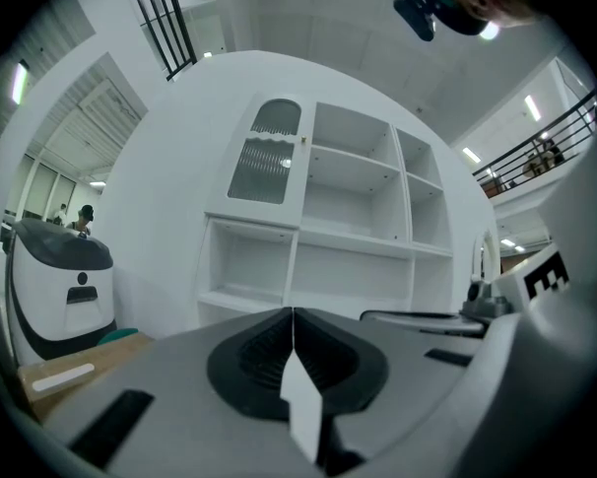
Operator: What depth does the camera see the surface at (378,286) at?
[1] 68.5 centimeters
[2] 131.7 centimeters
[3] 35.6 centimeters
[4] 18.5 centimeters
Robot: [1]
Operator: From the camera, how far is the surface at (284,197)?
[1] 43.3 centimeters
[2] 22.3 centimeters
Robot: [1]
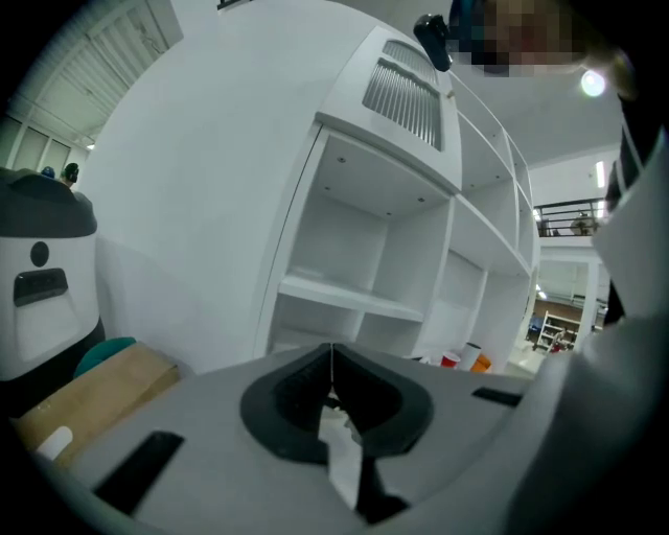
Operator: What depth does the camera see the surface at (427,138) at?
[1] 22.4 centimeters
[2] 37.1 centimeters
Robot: [1]
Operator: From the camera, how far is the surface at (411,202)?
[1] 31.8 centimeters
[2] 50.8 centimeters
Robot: [1]
